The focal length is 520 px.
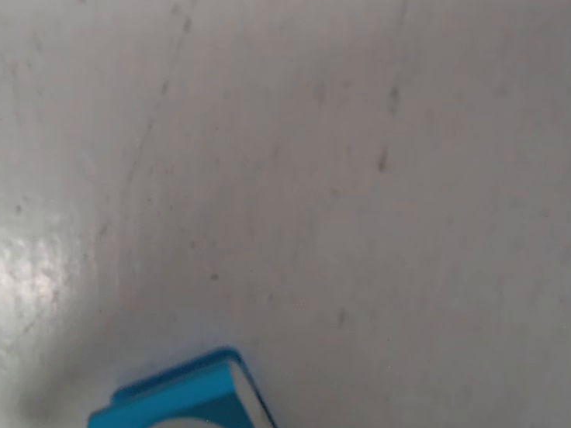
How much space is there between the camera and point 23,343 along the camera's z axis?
92mm

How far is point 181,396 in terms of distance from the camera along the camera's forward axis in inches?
3.35

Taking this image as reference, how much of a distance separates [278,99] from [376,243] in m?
0.028

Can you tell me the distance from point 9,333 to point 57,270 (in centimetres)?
1.7

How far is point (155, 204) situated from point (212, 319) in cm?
2.2

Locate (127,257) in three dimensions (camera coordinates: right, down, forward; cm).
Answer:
(-2.8, 0.7, 8.9)

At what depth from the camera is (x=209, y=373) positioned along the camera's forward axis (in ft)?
0.283

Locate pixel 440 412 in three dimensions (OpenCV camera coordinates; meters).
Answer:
(0.026, 0.033, 0.103)

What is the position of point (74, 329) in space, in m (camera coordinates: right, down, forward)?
(-0.040, 0.021, 0.092)

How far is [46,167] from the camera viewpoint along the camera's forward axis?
0.083m

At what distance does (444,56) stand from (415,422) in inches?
2.35

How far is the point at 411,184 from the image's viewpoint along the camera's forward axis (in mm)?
90

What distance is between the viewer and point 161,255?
0.090 m

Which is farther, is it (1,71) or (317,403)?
(317,403)

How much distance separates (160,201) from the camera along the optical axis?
87mm

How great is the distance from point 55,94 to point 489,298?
0.256ft

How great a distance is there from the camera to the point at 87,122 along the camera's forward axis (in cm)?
8.2

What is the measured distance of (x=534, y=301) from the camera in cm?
9.8

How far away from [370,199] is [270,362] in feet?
0.107
